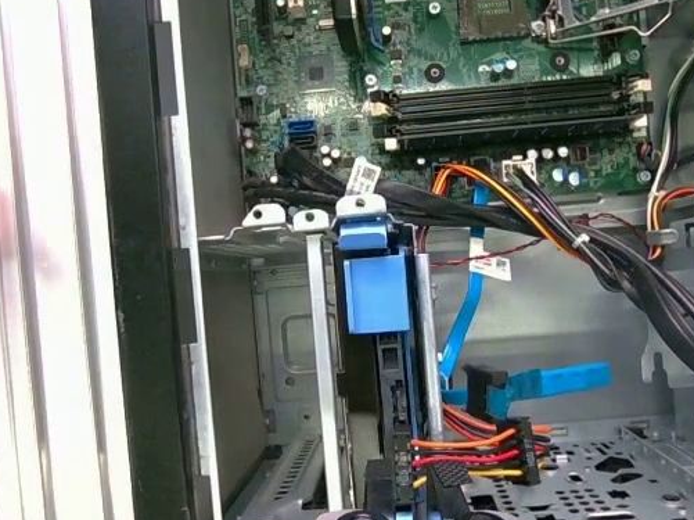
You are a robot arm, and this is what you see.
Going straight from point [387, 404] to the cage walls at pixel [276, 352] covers 6 inches.
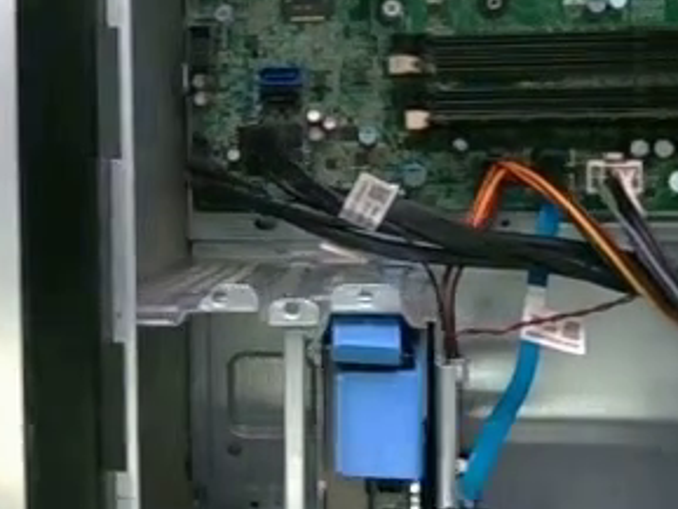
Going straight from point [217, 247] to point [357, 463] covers 7 inches.
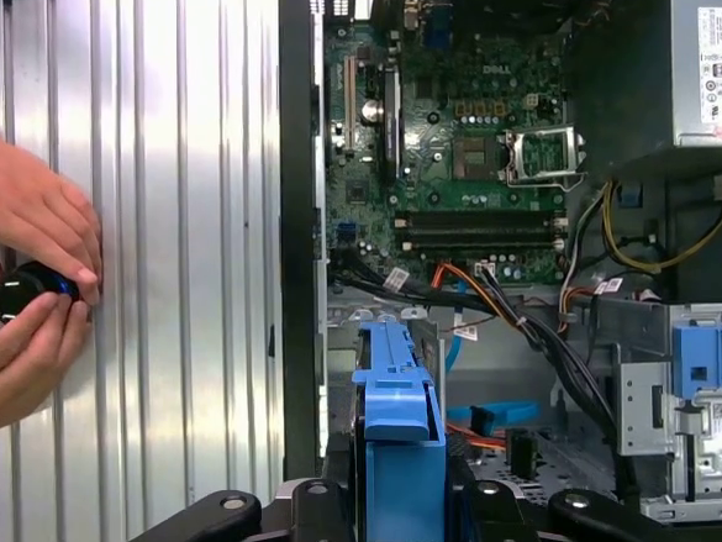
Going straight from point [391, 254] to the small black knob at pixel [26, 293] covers 12 inches.
